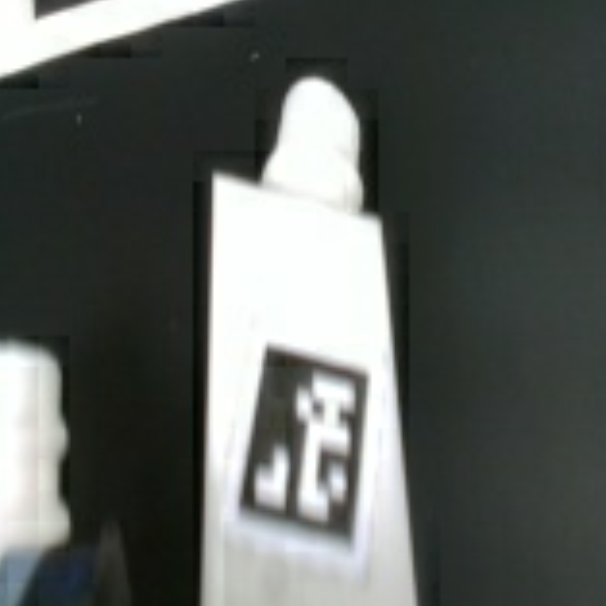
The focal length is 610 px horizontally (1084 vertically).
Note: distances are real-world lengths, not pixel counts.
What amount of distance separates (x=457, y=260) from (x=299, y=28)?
0.07m

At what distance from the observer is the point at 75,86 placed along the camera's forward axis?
0.19 meters

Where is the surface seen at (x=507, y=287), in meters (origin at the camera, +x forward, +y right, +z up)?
(0.160, 0.055, 0.002)

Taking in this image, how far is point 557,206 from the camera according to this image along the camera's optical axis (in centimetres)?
16.9

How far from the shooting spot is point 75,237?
0.554 feet

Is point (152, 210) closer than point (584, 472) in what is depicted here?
No

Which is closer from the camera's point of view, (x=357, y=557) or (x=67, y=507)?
(x=357, y=557)

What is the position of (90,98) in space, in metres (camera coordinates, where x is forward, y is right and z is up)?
(0.185, -0.062, 0.034)

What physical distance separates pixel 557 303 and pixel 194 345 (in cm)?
9.5

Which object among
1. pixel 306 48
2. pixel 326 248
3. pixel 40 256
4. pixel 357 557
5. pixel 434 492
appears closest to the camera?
pixel 357 557

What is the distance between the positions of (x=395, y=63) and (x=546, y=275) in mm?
59

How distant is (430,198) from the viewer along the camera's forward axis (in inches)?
6.70

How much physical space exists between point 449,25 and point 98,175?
0.361ft

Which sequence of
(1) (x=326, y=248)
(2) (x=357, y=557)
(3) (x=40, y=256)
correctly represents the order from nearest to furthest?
(2) (x=357, y=557) < (1) (x=326, y=248) < (3) (x=40, y=256)

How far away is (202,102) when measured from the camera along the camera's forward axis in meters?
0.18

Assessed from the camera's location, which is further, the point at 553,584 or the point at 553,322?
the point at 553,322

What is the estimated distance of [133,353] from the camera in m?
0.16

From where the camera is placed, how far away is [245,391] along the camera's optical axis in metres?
0.11

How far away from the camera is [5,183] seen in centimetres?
17.6

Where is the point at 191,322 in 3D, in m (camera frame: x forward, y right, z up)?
(0.160, -0.029, -0.003)

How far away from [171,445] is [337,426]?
0.05 meters

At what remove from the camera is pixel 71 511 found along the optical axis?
0.473 feet

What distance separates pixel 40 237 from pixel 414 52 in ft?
0.37
